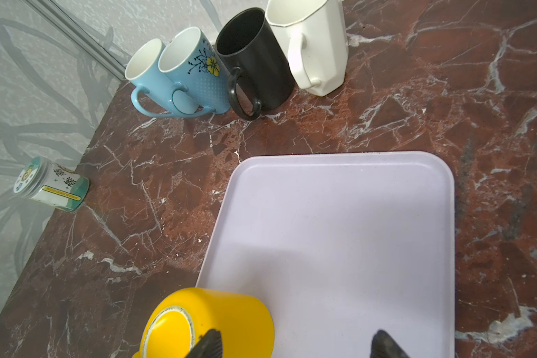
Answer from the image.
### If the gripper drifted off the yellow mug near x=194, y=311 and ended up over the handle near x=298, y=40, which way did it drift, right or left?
Right

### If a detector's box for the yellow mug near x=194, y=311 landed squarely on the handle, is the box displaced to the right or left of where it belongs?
Right

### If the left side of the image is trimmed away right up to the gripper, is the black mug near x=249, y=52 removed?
Yes

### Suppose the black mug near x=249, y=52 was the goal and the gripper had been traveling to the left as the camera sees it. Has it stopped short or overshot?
Stopped short

